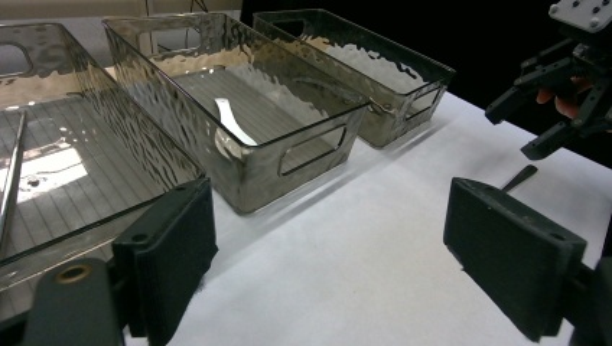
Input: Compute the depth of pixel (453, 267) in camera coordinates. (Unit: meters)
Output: About 0.272 m.
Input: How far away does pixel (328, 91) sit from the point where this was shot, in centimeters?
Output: It's about 34.2 cm away.
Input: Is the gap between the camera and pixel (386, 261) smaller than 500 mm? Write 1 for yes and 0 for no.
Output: 1
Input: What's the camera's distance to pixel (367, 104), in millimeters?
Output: The camera is 299 mm from pixel (367, 104).
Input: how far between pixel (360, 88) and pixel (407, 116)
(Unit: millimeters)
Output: 73 mm
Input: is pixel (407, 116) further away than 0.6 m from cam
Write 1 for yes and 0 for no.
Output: 0
